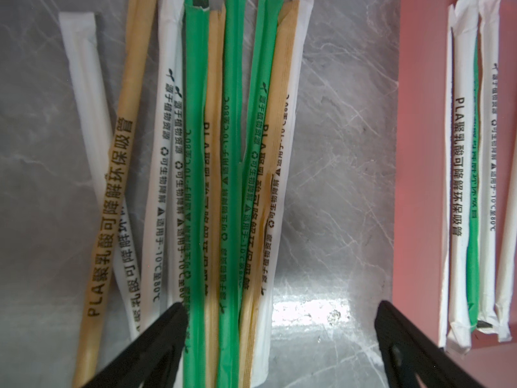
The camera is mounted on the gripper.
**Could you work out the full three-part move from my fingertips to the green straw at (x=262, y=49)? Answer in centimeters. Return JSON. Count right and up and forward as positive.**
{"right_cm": -1.3, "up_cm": 10.0, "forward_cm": 8.8}

